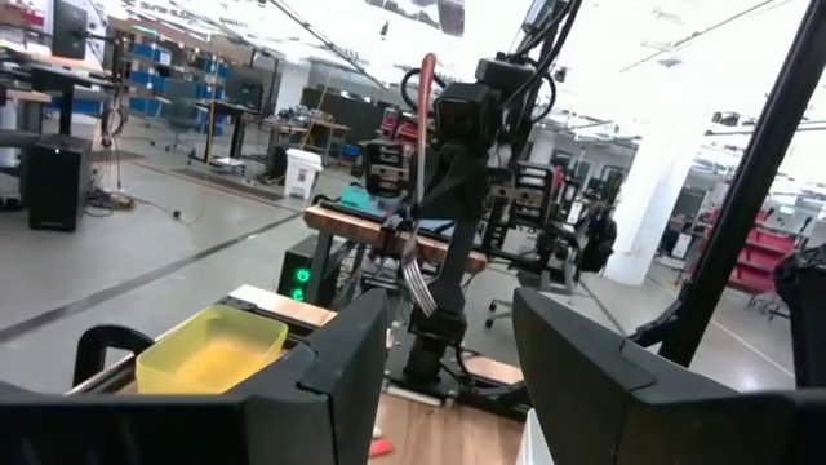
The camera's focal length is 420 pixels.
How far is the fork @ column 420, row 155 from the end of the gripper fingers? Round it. ~28cm.
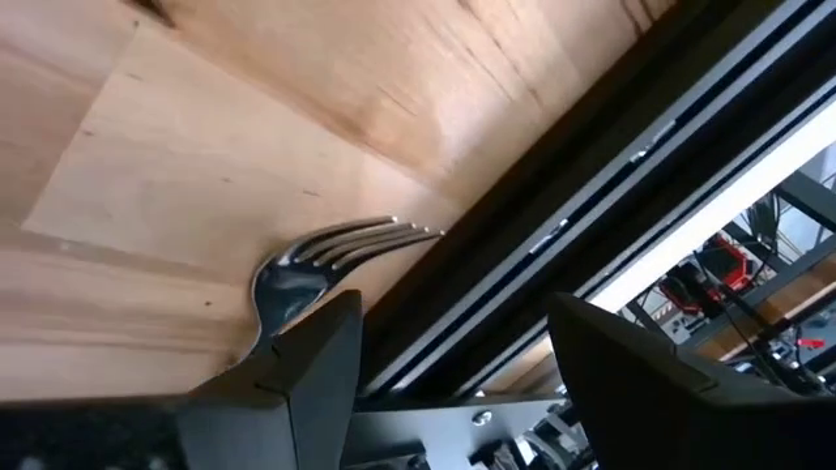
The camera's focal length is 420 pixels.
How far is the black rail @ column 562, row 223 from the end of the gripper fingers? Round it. ~4cm.
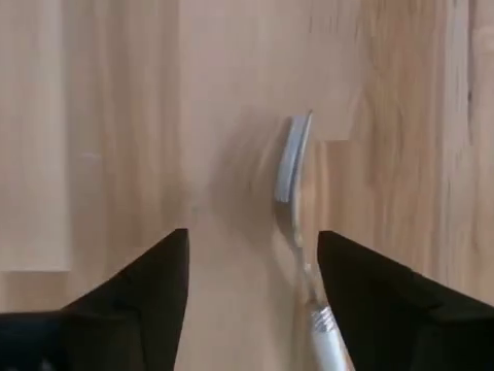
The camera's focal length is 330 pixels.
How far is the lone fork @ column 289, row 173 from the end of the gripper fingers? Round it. ~4cm.
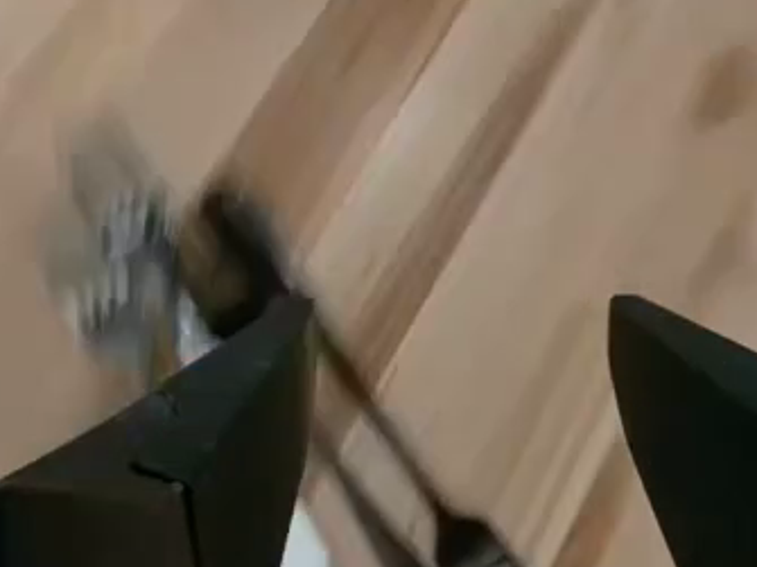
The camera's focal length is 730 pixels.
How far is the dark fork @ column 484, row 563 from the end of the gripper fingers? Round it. ~18cm.
